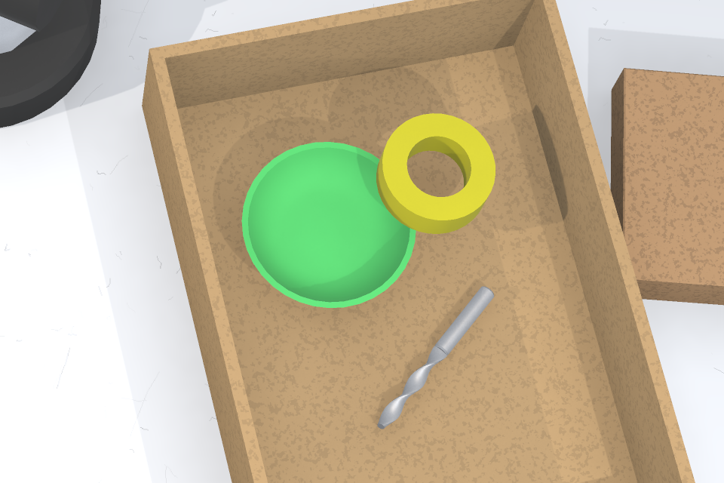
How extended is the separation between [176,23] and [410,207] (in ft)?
0.534

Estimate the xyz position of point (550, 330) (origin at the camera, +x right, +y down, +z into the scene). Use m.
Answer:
(0.093, 0.044, 1.332)

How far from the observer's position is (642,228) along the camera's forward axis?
1.324 m

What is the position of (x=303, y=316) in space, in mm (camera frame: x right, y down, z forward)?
(-29, 37, 1318)

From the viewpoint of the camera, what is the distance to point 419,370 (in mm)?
1309

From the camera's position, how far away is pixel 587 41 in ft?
4.552

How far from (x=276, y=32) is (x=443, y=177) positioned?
12.5 cm

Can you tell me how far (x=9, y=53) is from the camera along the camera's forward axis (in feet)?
4.292

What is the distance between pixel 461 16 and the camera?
1319mm

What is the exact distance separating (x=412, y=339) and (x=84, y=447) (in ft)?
0.555

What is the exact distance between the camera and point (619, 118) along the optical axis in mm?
1353

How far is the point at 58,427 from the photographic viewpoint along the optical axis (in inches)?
50.71

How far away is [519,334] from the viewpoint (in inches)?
52.32

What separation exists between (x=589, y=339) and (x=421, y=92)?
152mm
